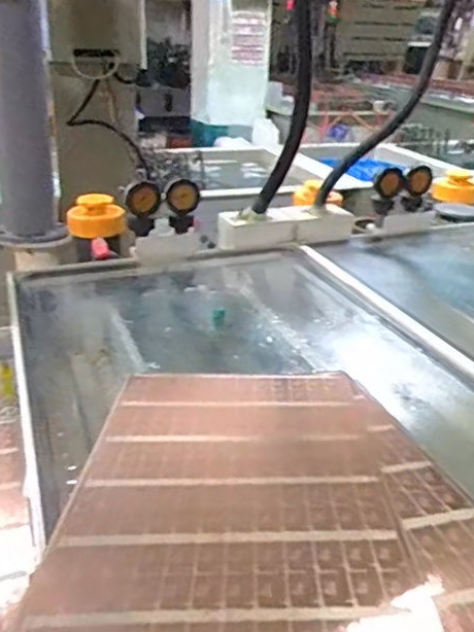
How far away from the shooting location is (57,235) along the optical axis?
4.221 ft

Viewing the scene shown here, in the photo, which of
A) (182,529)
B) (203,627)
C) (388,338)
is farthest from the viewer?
(388,338)

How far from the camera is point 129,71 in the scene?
2.16m

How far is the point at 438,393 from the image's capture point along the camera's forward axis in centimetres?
85.3

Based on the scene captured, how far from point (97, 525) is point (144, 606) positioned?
116 millimetres

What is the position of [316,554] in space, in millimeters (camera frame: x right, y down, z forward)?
(65, 194, 495)

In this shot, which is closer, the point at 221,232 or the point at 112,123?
the point at 221,232

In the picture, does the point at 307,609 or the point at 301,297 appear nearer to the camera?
the point at 307,609

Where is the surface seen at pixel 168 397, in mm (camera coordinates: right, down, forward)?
(-87, 104, 763)

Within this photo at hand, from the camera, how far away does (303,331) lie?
3.305 feet

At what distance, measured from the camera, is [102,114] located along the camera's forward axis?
2203 mm

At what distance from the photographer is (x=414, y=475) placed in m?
0.60

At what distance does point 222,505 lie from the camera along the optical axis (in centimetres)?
56.3

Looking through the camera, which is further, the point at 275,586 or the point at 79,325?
the point at 79,325

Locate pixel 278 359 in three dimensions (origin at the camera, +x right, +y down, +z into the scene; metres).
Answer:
(0.066, 0.068, 0.942)

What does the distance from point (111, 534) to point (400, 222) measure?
1.17 meters

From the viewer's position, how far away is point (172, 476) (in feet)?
2.05

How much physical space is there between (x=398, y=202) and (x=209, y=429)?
101.6 cm

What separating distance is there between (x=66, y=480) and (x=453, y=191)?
5.225 ft

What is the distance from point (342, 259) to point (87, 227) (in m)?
0.61

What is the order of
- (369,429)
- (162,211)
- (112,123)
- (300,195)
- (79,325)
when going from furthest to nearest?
(112,123)
(300,195)
(162,211)
(79,325)
(369,429)

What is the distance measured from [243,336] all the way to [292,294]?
395 millimetres

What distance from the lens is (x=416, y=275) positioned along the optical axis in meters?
1.28
